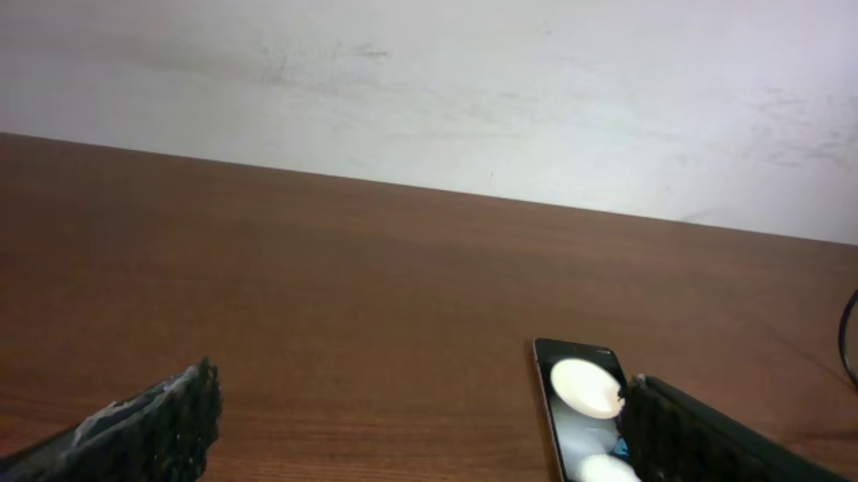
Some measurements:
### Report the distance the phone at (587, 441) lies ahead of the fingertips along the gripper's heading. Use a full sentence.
The phone at (587, 441) lies ahead of the gripper tips, along the gripper axis, by 13.1 centimeters.

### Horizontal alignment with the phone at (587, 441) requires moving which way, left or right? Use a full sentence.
Measured against the claw, the phone at (587, 441) lies right.

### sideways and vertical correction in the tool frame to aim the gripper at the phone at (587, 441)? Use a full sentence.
Aligning the claw with the phone at (587, 441) in gripper coordinates takes 10.7 centimeters right and 17.6 centimeters down.

